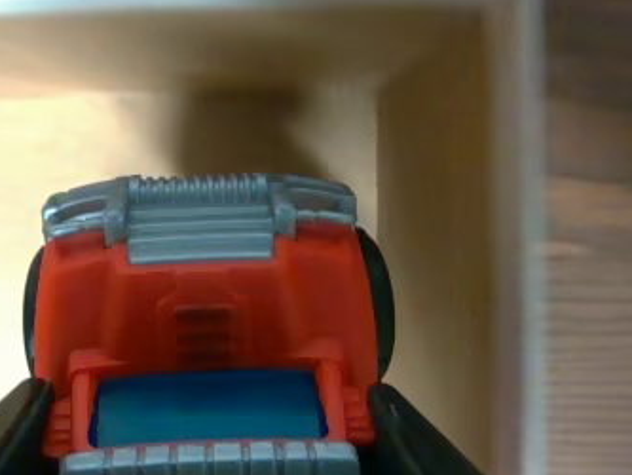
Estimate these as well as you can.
does pixel <285, 390> exceed 20 centimetres in distance from the camera

No

Would you say pixel <99, 407> is behind pixel <629, 206>, depth-wise, from the camera's view?

No

camera to pixel <295, 266> distance pls
Give it in centimetres. Tell me briefly.

About 9.4 centimetres.

distance from camera to pixel <171, 209>? Give it in centimetres. Answer in a sentence.

It's 9.4 centimetres away.

Please tell me the depth of pixel <236, 187> as seen from the camera. Give it in centimetres. Answer in a sentence.

It's about 9.7 centimetres away.

Give the depth of pixel <274, 325> relative to the camera. Give it in centimetres. Tell me briefly.

9.1 centimetres from the camera.

